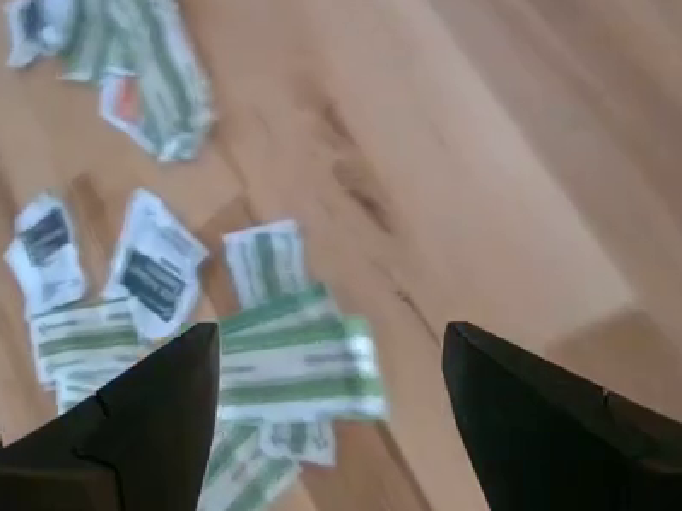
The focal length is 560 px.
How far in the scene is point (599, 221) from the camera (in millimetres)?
160

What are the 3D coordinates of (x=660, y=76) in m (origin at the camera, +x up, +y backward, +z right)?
(0.047, -0.152, 0.083)

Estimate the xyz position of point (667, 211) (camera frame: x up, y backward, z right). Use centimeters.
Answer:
(1.2, -15.3, 8.5)

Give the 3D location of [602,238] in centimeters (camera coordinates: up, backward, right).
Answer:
(0.5, -16.0, 7.2)

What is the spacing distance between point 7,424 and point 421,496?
0.240 metres

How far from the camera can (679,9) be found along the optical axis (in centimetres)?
14.9

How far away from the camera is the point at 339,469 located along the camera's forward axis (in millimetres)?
201

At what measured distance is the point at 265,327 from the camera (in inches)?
8.17

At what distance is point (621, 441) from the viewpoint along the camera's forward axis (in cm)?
6.5

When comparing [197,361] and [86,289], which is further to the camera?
[86,289]

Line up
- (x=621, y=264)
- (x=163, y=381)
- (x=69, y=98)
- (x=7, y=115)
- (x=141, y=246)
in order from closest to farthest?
(x=163, y=381)
(x=621, y=264)
(x=141, y=246)
(x=69, y=98)
(x=7, y=115)

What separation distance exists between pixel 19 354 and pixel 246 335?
158 millimetres

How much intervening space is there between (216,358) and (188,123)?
5.67 inches

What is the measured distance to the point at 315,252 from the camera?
0.200 m

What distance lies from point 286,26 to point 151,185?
0.089 metres

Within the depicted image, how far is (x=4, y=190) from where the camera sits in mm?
283

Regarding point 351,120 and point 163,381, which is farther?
point 351,120

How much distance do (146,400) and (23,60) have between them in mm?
271

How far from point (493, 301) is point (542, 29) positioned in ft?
0.264

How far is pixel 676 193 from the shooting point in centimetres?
15.2

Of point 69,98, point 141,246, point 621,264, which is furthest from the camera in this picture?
point 69,98

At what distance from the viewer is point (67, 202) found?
26.0cm
